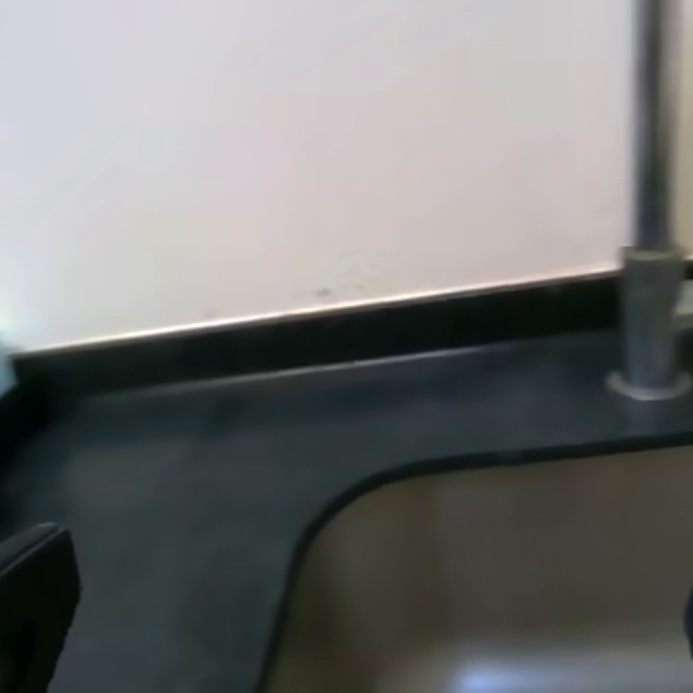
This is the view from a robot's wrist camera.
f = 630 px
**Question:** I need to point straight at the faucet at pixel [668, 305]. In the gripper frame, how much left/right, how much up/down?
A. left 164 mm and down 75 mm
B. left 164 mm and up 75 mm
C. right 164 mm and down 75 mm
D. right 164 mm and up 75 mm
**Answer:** C. right 164 mm and down 75 mm

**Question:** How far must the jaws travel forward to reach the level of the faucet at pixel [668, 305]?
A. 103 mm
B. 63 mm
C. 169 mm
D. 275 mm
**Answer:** D. 275 mm

